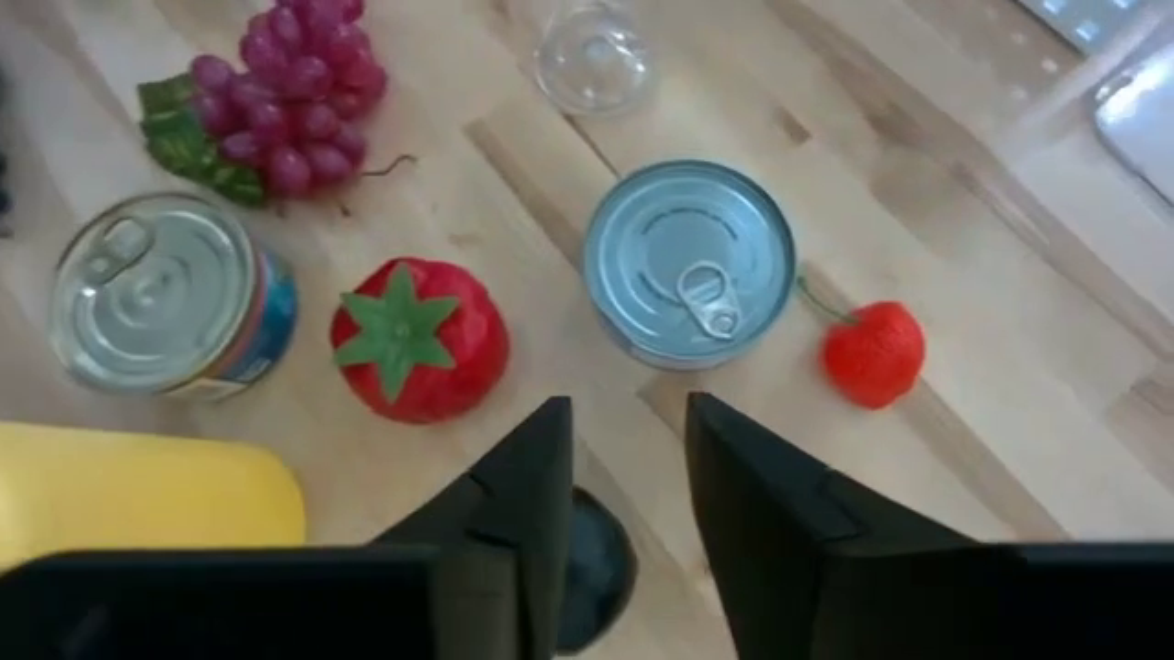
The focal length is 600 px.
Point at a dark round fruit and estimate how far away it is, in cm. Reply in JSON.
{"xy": [591, 560], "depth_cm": 19.8}
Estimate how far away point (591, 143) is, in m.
0.291
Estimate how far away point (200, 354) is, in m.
0.230
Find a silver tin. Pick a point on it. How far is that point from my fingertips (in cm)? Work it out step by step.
Where the fingertips would meet: pixel (642, 427), depth ≈ 10.9 cm
Silver tin: pixel (688, 263), depth ≈ 24.1 cm
Ahead = object depth - fingertip depth = 24.1 - 10.9 = 13.2 cm
Right of the fingertips ≈ 3.2 cm
Down from the fingertips ≈ -4.4 cm
Straight-line distance = √(ahead² + right² + down²) = √(13.2² + 3.2² + (-4.4)²) = 14.3 cm
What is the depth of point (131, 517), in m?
0.160
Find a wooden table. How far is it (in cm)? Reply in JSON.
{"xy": [1028, 459], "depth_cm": 24.5}
